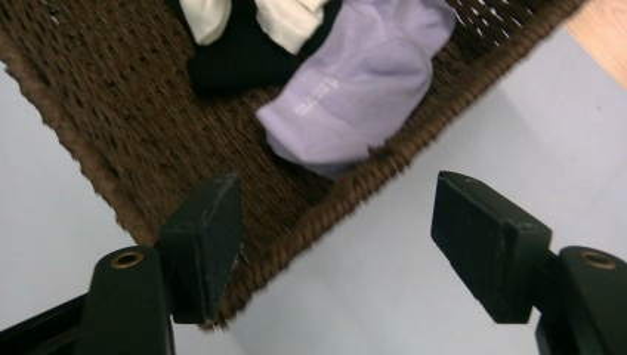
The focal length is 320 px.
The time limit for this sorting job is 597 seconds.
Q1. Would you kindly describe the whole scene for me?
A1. A brown woven basket sits on a pale surface, with a lilac sock and some black and white fabric items inside it. Two dark gripper jaws reach in from the lower left and lower right. A bit of light wood-coloured surface shows in the top right corner.

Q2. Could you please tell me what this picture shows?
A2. It shows a brown woven basket holding a lilac sock and some black and white fabric items, with the dark jaws of a gripper in the foreground.

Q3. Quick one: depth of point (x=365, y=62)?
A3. roughly 0.237 meters

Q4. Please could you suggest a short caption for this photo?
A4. Gripper over a basket of socks

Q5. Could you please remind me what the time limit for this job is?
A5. The time limit is 597 seconds.

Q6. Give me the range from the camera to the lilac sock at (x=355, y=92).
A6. roughly 0.230 meters

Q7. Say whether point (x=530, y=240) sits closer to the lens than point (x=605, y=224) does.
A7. yes

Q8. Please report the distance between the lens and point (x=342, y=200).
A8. roughly 0.123 meters

